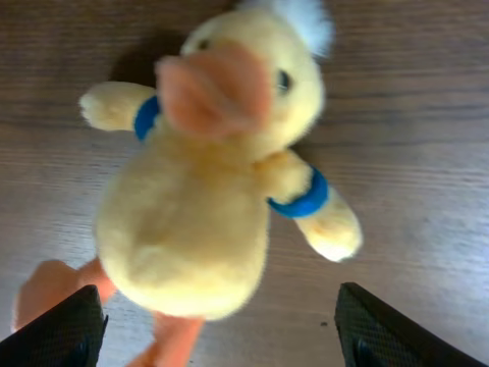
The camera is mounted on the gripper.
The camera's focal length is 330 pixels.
How much approach distance remains between the fingertips and the yellow plush?
0.017 m

quick check: the yellow plush left or right of the tool tip
left

Vertically, in the gripper's view, how far is the yellow plush from the jaws' center line?
up: 0.016 m

